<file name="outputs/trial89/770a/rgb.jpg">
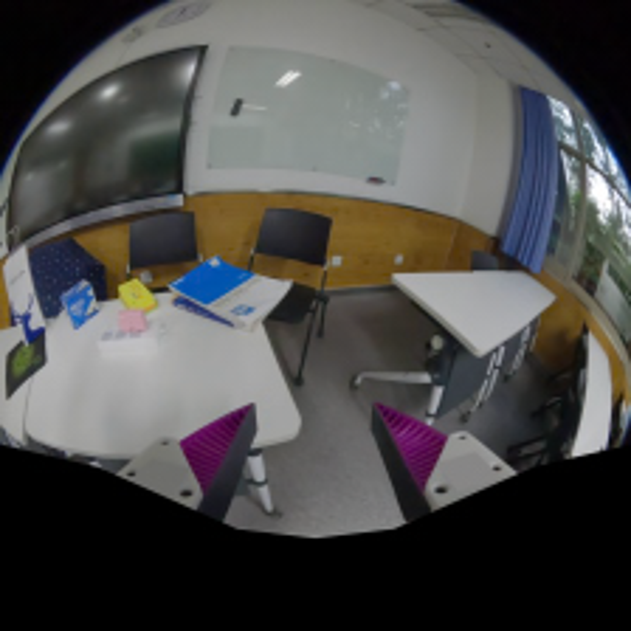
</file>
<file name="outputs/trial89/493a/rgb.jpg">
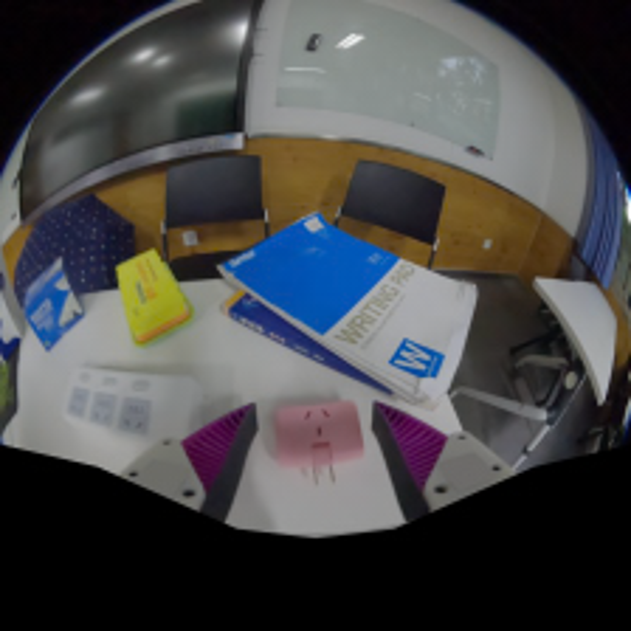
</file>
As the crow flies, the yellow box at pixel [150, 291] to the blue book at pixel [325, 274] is 0.231 meters.
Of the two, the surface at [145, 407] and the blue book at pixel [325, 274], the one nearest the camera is the surface at [145, 407].
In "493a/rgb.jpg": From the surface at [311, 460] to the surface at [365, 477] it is 0.061 meters.
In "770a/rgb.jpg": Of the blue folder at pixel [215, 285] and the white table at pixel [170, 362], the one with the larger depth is the blue folder.
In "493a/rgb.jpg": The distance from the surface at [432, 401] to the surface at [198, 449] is 0.194 meters.
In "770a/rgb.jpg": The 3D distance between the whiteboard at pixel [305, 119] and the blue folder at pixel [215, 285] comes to 1.395 meters.
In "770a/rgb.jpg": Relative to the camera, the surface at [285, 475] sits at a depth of 0.964 meters.
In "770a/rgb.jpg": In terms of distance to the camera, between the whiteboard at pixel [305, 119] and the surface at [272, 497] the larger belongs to the whiteboard at pixel [305, 119].
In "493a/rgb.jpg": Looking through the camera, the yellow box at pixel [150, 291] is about 0.259 meters away.
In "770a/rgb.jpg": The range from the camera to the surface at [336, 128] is 1.383 meters.
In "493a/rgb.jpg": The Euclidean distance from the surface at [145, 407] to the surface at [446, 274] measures 2.140 meters.
